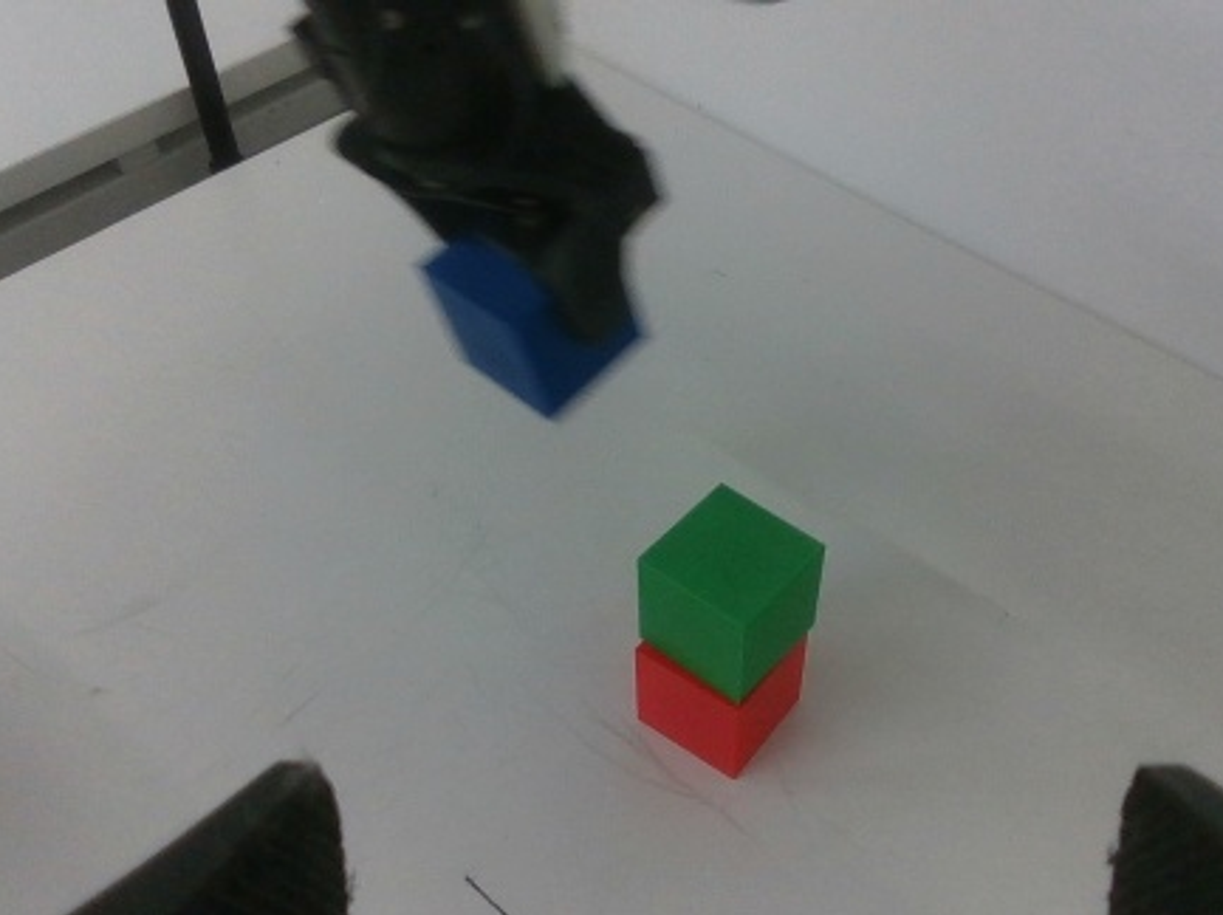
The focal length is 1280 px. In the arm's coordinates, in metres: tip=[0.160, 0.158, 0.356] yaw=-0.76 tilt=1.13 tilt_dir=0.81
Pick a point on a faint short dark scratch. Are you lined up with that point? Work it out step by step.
Faint short dark scratch: at (501, 910)
Spot straight below the gripper: below the picture
Gap right in the picture: about -0.066 m
Gap up in the picture: about 0.168 m
Picture right, in the arm's axes = (cos(yaw), sin(yaw)) = (cos(-0.76), sin(-0.76)) = (0.725, -0.689)
Picture up, in the arm's axes = (-sin(yaw), cos(yaw)) = (0.689, 0.725)
Move = gap right * picture right + gap up * picture up = -0.066 * (0.725, -0.689) + 0.168 * (0.689, 0.725) = (0.068, 0.167) m
Goal = tip + move = (0.160, 0.158) + (0.068, 0.167) = (0.228, 0.325) m
Length of the move = sqrt(0.068^2 + 0.167^2) = 0.180 m
Lined up (within 0.02 m)? 0.180 >= 0.02, so no
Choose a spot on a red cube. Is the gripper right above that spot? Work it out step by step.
Red cube: at (718, 704)
Spot straight below the gripper: below the picture
Gap right in the picture: about 0.016 m
Gap up in the picture: about 0.225 m
Picture right, in the arm's axes = (cos(yaw), sin(yaw)) = (cos(-0.76), sin(-0.76)) = (0.725, -0.689)
Picture up, in the arm's axes = (-sin(yaw), cos(yaw)) = (0.689, 0.725)
Move = gap right * picture right + gap up * picture up = 0.016 * (0.725, -0.689) + 0.225 * (0.689, 0.725) = (0.167, 0.152) m
Goal = tip + move = (0.160, 0.158) + (0.167, 0.152) = (0.327, 0.310) m
Length of the move = sqrt(0.167^2 + 0.152^2) = 0.226 m
Lined up (within 0.02 m)? 0.226 >= 0.02, so no
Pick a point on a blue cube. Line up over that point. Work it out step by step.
Blue cube: at (526, 320)
Spot straight below the gripper: below the picture
Gap right in the picture: about -0.050 m
Gap up in the picture: about 0.259 m
Picture right, in the arm's axes = (cos(yaw), sin(yaw)) = (cos(-0.76), sin(-0.76)) = (0.725, -0.689)
Picture up, in the arm's axes = (-sin(yaw), cos(yaw)) = (0.689, 0.725)
Move = gap right * picture right + gap up * picture up = -0.050 * (0.725, -0.689) + 0.259 * (0.689, 0.725) = (0.142, 0.222) m
Goal = tip + move = (0.160, 0.158) + (0.142, 0.222) = (0.302, 0.380) m
Length of the move = sqrt(0.142^2 + 0.222^2) = 0.264 m
Lined up before moving (within 0.02 m)? 0.264 >= 0.02, so no
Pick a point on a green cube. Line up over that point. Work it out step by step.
Green cube: at (727, 583)
Spot straight below the gripper: below the picture
Gap right in the picture: about 0.017 m
Gap up in the picture: about 0.239 m
Picture right, in the arm's axes = (cos(yaw), sin(yaw)) = (cos(-0.76), sin(-0.76)) = (0.725, -0.689)
Picture up, in the arm's axes = (-sin(yaw), cos(yaw)) = (0.689, 0.725)
Move = gap right * picture right + gap up * picture up = 0.017 * (0.725, -0.689) + 0.239 * (0.689, 0.725) = (0.177, 0.162) m
Goal = tip + move = (0.160, 0.158) + (0.177, 0.162) = (0.337, 0.320) m
Length of the move = sqrt(0.177^2 + 0.162^2) = 0.240 m
Lined up before moving (within 0.02 m)? 0.240 >= 0.02, so no
